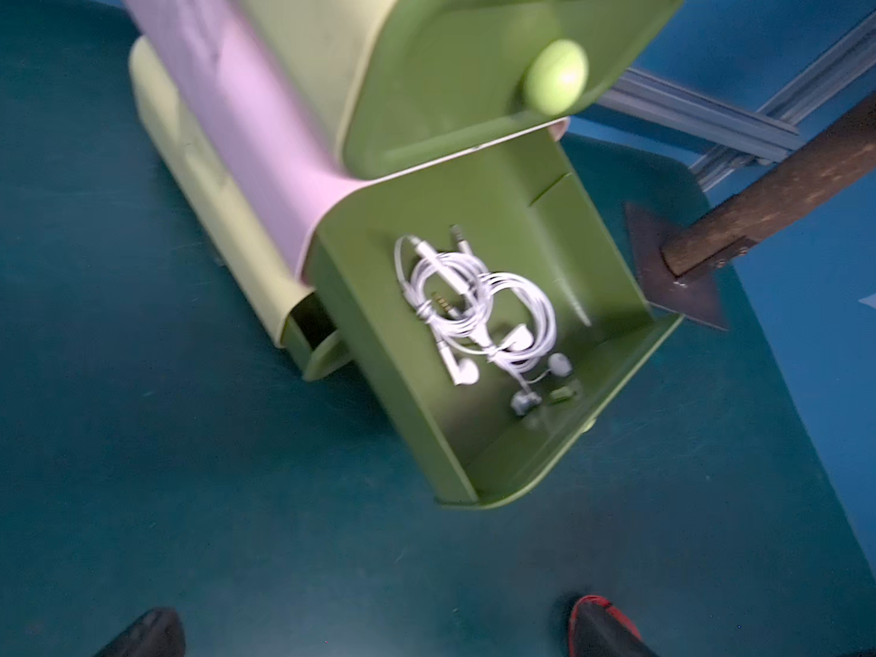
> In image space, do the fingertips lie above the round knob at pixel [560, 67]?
no
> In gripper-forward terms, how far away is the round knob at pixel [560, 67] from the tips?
12.2cm
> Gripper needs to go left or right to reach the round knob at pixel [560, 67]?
right
